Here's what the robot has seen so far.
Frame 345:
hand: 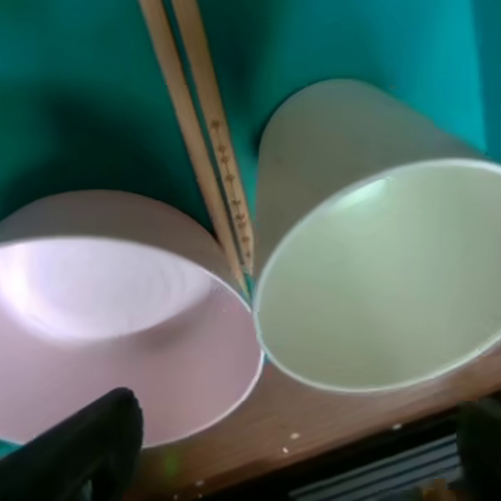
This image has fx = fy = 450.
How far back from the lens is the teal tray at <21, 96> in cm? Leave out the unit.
14.6
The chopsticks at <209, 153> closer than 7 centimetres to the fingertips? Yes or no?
No.
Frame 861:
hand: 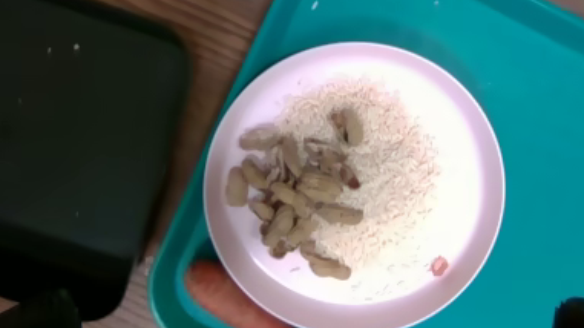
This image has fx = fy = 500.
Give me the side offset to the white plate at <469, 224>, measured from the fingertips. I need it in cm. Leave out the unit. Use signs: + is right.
9.9
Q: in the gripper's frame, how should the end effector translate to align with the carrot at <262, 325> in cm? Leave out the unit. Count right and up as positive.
(-3.4, -17.3)
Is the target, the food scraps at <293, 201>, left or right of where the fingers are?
left
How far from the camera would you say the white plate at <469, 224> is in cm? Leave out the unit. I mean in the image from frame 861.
32.2
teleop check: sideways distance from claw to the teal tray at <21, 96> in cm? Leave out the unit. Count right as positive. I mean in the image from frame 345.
-9.1
